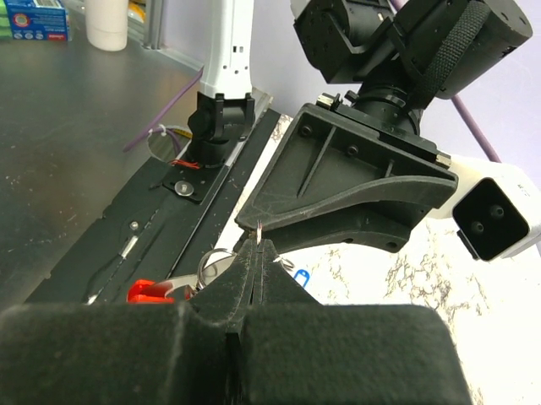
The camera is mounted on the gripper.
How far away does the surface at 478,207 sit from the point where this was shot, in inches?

I'd estimate 8.0in.

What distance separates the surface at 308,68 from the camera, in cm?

72.7cm.

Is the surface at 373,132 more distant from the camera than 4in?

yes

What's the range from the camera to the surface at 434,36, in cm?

20.4cm from the camera.

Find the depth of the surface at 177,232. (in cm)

It's 49.0cm away.

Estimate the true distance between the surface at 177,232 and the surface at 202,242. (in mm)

39mm

